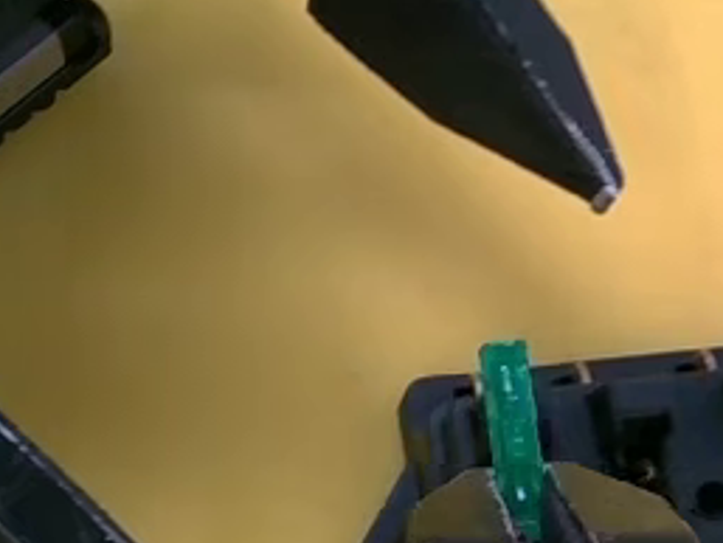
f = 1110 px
camera depth of the spot at pixel (440, 372) (mm): 162
the spot at pixel (535, 490) depth from viewpoint (mm): 94
the spot at pixel (594, 412) z distance from camera (mm): 134
camera range to the spot at pixel (412, 54) (mm): 156
the spot at pixel (18, 88) observed depth (mm): 164
distance between the spot at pixel (440, 372) and the spot at pixel (32, 434) (mm): 58
distance camera to the spot at pixel (420, 488) (mm): 150
